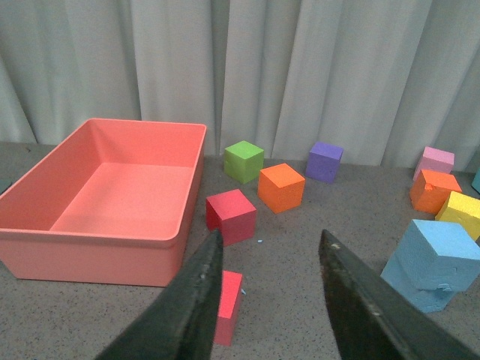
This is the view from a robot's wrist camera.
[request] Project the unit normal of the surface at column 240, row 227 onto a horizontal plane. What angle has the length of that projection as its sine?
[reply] 88°
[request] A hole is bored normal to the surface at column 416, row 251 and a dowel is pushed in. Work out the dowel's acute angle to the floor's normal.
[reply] 88°
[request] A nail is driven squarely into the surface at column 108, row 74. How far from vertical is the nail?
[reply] 88°
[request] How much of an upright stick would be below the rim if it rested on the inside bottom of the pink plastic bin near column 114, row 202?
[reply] 10.1 centimeters
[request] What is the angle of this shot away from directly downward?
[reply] 57°
